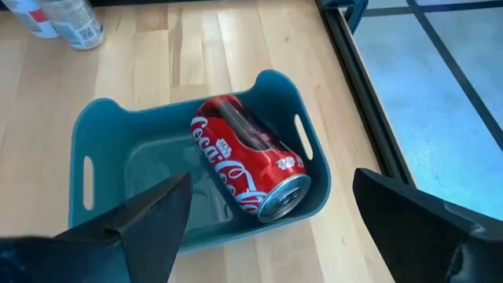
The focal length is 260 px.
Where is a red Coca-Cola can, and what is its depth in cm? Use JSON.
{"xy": [259, 168], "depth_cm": 19.7}
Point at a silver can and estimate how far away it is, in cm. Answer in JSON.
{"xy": [71, 14], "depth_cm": 31.2}
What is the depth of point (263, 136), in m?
0.22
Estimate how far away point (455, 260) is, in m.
0.06
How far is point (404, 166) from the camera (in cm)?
28.5
